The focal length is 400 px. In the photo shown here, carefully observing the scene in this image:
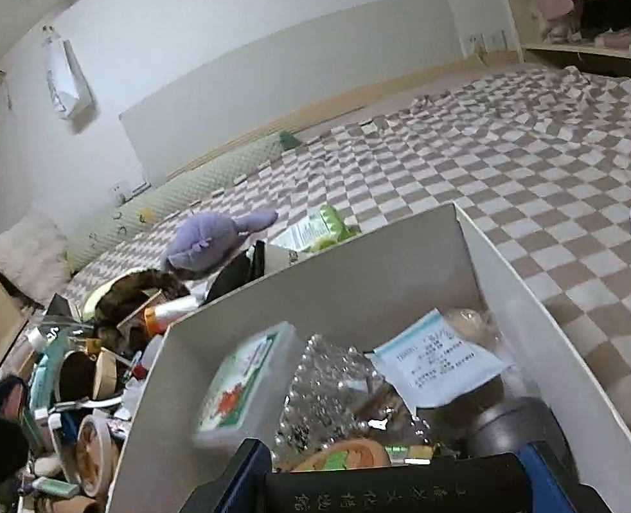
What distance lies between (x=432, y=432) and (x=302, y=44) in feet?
4.150

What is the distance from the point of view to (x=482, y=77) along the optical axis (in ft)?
3.656

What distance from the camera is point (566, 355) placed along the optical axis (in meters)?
0.132

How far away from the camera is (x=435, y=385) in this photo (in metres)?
0.218

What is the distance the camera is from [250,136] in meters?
1.293

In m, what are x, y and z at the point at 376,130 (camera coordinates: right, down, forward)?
(0.146, -0.337, 1.013)

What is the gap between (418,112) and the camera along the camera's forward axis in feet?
3.381

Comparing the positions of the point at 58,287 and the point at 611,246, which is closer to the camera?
the point at 611,246

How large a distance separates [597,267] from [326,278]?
0.836 ft

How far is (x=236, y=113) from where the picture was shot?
1.260 metres

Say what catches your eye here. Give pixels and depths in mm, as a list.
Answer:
- black case (393, 497): 86 mm
- white box (322, 279): 307 mm

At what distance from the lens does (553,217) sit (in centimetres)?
40.7

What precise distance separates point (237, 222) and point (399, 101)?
2.332 ft

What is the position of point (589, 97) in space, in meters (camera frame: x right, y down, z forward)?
(0.573, -0.398, 0.687)

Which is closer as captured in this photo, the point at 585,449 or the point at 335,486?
the point at 335,486

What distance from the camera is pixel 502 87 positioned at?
97.2cm

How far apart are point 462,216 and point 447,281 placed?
62mm

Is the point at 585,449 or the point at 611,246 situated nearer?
the point at 585,449
